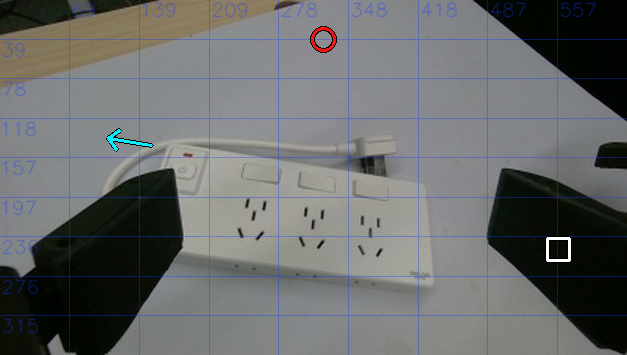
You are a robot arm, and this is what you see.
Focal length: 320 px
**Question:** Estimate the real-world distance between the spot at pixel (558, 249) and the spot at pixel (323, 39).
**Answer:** 34.7 centimetres.

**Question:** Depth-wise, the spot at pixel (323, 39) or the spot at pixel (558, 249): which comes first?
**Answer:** The spot at pixel (558, 249).

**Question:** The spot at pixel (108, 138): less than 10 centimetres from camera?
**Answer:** No.

